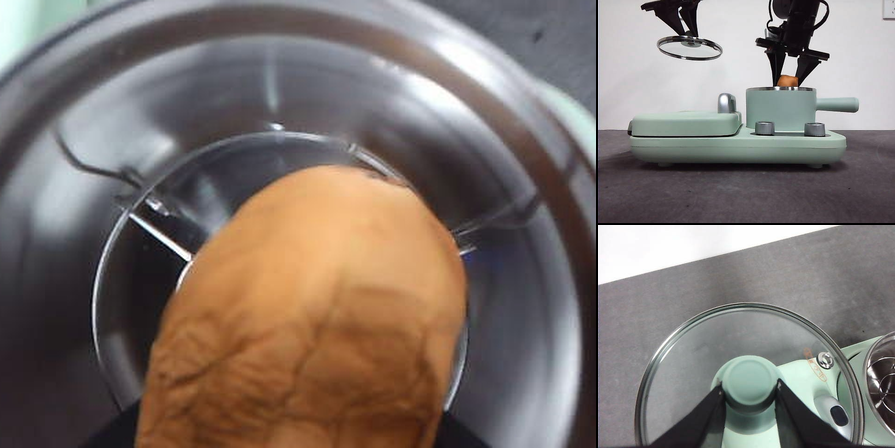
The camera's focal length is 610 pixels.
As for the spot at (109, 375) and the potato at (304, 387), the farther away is the spot at (109, 375).
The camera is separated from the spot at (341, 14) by 12.2 centimeters.
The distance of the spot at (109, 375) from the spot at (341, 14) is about 11.4 centimeters.
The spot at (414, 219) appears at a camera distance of 9.3 centimeters.
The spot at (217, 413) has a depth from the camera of 8.4 centimeters.
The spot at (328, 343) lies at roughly 8.5 centimeters from the camera.
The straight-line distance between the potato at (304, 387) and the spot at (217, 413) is 1.3 centimeters.
